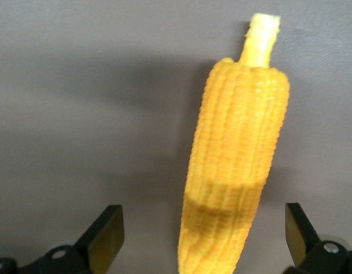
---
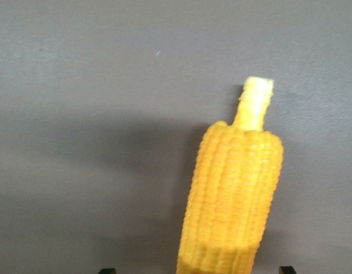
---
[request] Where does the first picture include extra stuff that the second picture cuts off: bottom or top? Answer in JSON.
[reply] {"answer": "bottom"}
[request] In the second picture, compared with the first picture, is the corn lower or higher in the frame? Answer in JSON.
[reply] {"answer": "lower"}
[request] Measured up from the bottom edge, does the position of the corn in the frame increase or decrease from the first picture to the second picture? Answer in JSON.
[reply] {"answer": "decrease"}
